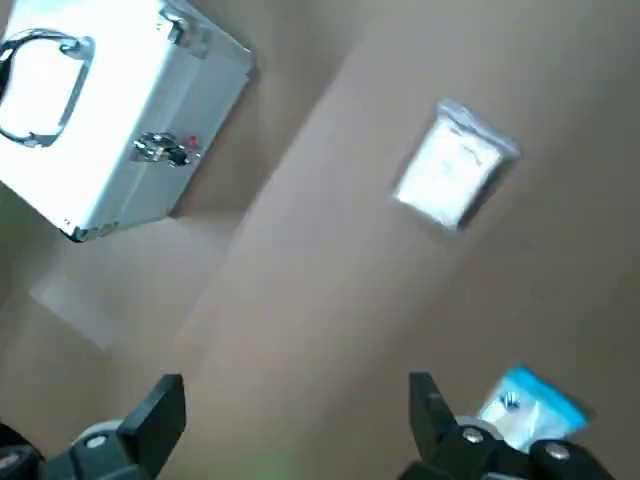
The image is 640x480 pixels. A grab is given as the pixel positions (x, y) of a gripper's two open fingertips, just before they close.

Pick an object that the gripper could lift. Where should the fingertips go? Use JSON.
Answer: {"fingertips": [[411, 152], [484, 192]]}

